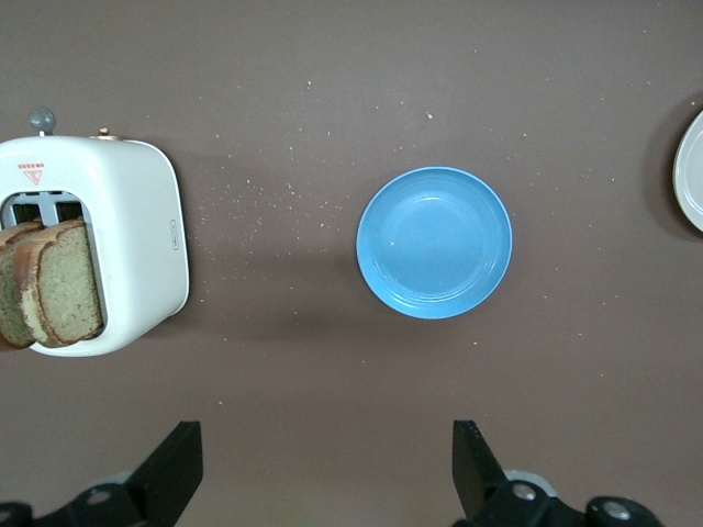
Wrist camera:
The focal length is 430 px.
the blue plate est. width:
20 centimetres
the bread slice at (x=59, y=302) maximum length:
10 centimetres
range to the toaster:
41 centimetres
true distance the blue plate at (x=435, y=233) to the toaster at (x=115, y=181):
37 centimetres
